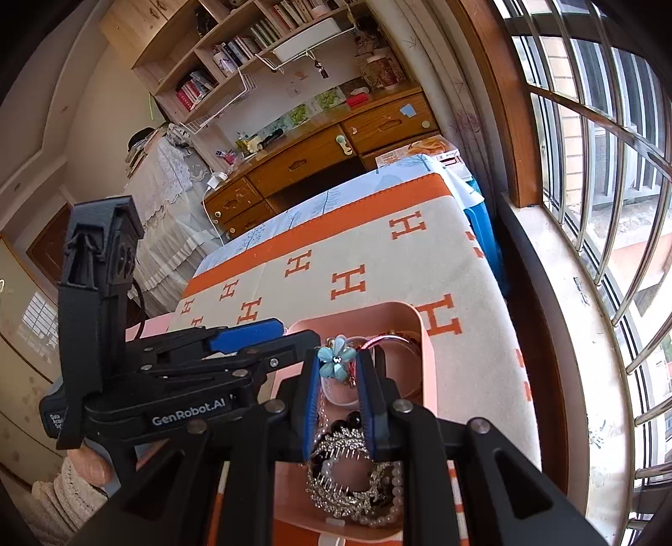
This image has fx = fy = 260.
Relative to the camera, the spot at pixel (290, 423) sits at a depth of 7 centimetres.
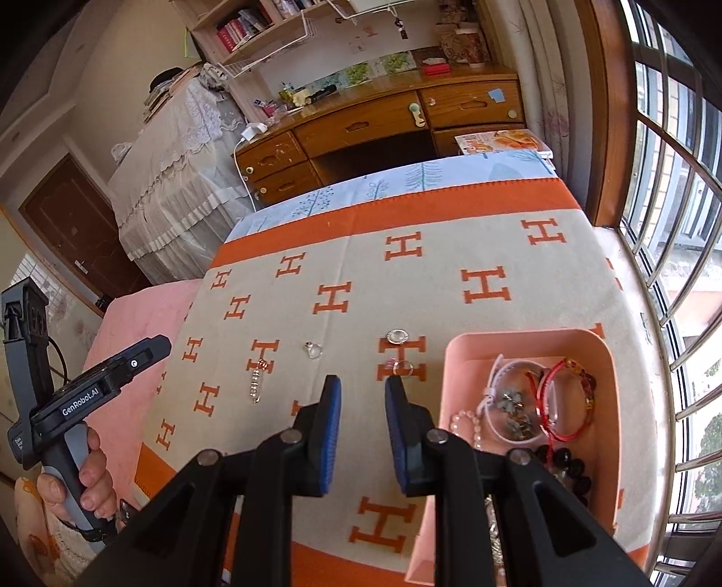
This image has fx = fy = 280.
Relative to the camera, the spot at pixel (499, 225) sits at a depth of 29 centimetres.
